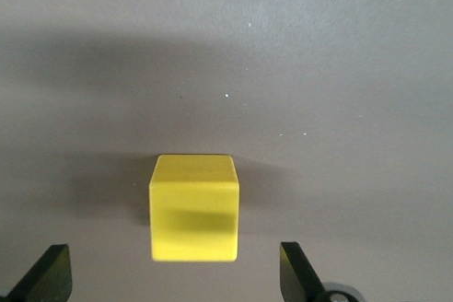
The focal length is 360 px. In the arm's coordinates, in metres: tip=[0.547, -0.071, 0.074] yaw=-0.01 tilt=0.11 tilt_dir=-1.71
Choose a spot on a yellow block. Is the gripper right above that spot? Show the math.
Yellow block: at (193, 188)
Spot straight below the gripper: (180, 214)
Gap right in the picture: about 0.008 m
Gap up in the picture: about 0.015 m
Picture right, in the arm's axes = (cos(yaw), sin(yaw)) = (cos(-0.01), sin(-0.01)) = (1.000, -0.010)
Picture up, in the arm's axes = (-sin(yaw), cos(yaw)) = (0.010, 1.000)
Move = gap right * picture right + gap up * picture up = 0.008 * (1.000, -0.010) + 0.015 * (0.010, 1.000) = (0.008, 0.015) m
New position = tip + move = (0.547, -0.071) + (0.008, 0.015) = (0.555, -0.056) m
Distance to move = sqrt(0.008^2 + 0.015^2) = 0.017 m
Lined up (within 0.02 m)? 0.017 < 0.02, so yes
